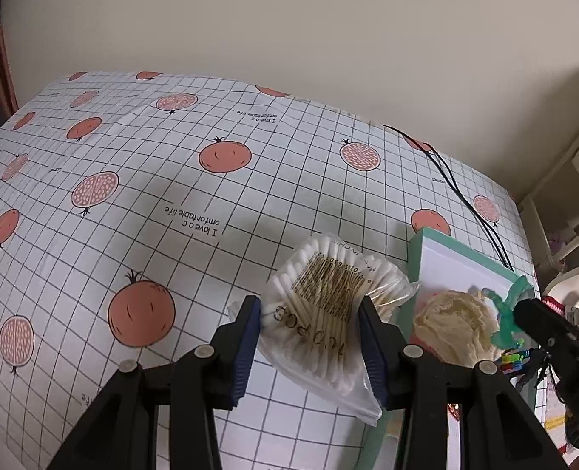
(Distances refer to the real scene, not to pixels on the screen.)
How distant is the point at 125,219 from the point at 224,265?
0.417 ft

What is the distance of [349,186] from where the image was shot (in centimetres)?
32.4

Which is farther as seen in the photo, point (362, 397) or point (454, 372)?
point (362, 397)

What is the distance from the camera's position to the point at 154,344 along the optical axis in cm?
18.6

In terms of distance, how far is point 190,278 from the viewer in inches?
8.87

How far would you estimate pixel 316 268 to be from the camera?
123 mm

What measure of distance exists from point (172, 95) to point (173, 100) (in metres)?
0.020

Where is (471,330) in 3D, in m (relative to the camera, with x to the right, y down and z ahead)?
(0.154, 0.083, 0.173)

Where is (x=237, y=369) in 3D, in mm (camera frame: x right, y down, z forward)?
(-17, 42, 74)

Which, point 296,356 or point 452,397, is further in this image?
point 296,356

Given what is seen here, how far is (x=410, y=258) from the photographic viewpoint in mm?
269

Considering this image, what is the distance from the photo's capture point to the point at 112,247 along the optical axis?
0.735 feet

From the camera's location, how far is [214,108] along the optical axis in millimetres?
375

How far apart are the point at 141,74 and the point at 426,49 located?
572 millimetres

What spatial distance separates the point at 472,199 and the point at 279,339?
1.412 feet

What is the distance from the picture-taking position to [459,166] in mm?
417

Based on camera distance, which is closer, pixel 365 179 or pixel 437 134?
pixel 365 179

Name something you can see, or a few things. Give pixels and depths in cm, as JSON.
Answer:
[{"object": "green-rimmed white box", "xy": [455, 259], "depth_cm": 28.1}]
